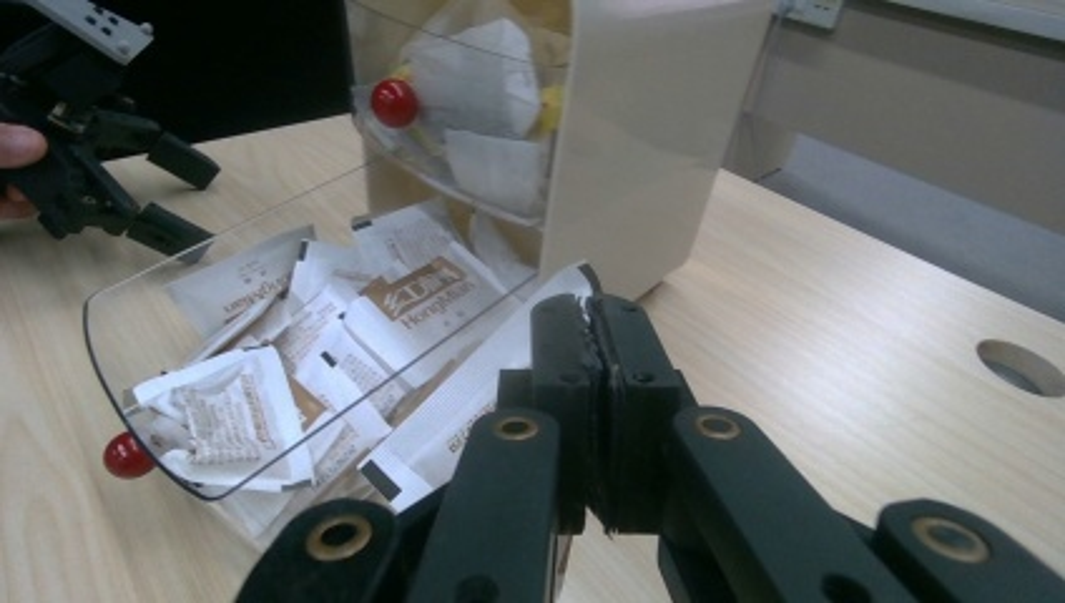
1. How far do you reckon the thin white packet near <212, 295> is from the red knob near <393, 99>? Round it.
5 inches
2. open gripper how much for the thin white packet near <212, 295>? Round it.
1 inch
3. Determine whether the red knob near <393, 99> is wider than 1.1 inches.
no
